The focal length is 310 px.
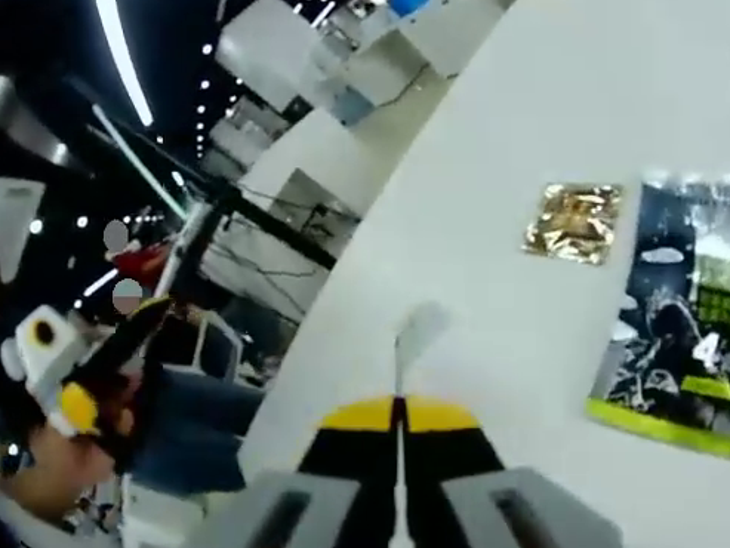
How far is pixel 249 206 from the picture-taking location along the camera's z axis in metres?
0.598

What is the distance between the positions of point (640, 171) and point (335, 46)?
3836 mm

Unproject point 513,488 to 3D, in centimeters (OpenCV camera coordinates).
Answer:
(3.0, 4.7, 4.9)

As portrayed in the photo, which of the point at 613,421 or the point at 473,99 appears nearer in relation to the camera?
the point at 613,421

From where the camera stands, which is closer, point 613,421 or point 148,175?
point 613,421

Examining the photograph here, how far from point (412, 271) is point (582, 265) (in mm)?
149

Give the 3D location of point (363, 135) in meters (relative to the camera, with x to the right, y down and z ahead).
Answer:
(-0.044, -1.538, 3.220)

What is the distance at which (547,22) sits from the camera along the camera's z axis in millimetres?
317

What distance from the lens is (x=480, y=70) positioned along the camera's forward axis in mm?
390

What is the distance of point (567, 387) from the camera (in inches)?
5.03

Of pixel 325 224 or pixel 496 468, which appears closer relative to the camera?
pixel 496 468

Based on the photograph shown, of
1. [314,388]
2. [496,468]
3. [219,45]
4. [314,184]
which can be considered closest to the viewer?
[496,468]

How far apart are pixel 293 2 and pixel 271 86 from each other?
1816mm

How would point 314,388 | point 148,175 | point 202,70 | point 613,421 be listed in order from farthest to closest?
point 202,70, point 148,175, point 314,388, point 613,421

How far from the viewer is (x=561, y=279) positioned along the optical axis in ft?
0.523

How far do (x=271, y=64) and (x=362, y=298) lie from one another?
4.380m

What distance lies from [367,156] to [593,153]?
1866 mm

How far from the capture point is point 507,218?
0.713 ft

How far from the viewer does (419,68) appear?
3073mm

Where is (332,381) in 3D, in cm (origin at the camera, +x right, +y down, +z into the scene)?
(-3.2, 10.1, 28.1)

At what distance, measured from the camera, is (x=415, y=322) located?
0.788 ft

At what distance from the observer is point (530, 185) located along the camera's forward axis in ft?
0.697
